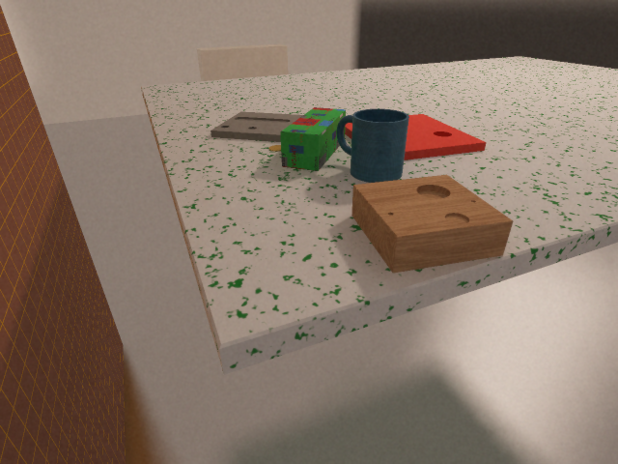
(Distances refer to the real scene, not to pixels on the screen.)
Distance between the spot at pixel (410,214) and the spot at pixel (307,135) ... 216 millimetres
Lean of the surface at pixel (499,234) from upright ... 0°
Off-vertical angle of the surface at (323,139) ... 0°
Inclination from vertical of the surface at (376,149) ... 0°
